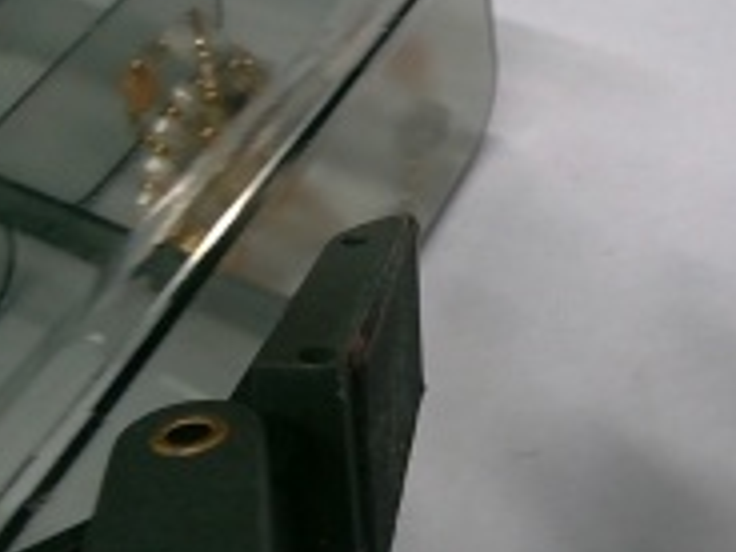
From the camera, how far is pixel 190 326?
0.323ft

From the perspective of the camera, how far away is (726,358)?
126mm

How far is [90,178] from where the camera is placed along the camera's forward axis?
0.550 ft

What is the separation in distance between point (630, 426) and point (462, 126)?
2.23 inches

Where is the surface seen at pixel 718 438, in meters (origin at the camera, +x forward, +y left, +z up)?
(0.120, -0.051, -0.024)

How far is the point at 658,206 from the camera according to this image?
0.143m

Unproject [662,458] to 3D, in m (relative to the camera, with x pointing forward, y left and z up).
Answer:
(0.121, -0.042, -0.026)

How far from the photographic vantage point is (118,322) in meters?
0.096

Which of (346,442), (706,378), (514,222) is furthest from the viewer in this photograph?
(514,222)

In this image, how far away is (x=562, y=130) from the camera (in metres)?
0.156

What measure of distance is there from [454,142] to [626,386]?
4.9cm

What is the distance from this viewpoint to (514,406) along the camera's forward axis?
130 mm

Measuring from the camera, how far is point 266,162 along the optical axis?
0.341 feet

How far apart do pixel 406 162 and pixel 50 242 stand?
0.063 meters

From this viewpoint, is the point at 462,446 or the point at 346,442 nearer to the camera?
the point at 346,442

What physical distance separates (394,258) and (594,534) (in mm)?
54

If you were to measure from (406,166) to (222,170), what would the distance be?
0.115 ft

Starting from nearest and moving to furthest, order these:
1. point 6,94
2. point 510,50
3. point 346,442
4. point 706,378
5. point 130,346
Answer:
1. point 346,442
2. point 130,346
3. point 706,378
4. point 510,50
5. point 6,94

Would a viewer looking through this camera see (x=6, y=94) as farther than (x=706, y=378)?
Yes

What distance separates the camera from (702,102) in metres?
0.152

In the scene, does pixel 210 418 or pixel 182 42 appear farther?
pixel 182 42

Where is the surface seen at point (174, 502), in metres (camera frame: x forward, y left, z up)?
(0.064, 0.013, -0.016)
